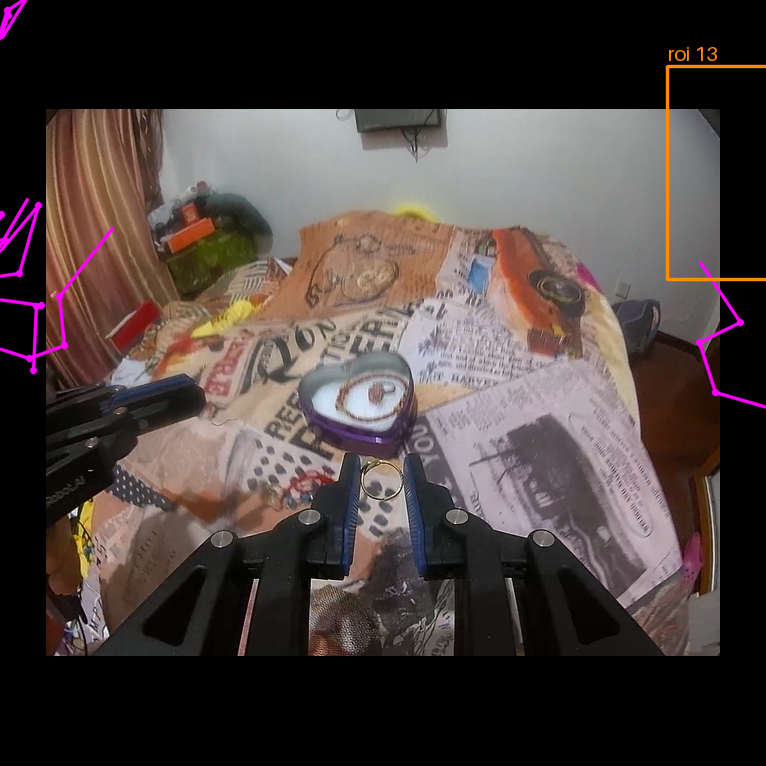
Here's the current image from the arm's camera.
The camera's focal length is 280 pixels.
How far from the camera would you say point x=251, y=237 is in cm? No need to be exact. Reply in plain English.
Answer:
Somewhere near 151 cm.
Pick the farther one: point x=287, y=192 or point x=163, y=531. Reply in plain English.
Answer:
My answer is point x=287, y=192.
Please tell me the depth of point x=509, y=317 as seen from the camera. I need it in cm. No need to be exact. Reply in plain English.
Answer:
It's about 48 cm away.
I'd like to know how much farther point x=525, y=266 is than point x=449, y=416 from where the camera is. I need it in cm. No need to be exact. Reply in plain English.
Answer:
34 cm, approximately.
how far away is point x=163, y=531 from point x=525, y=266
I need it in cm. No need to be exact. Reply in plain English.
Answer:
The distance is about 78 cm.
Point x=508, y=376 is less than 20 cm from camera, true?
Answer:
No.
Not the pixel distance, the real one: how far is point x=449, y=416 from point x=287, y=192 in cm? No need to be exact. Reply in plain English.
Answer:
Around 165 cm.
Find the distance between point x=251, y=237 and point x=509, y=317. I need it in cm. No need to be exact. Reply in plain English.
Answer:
approx 169 cm
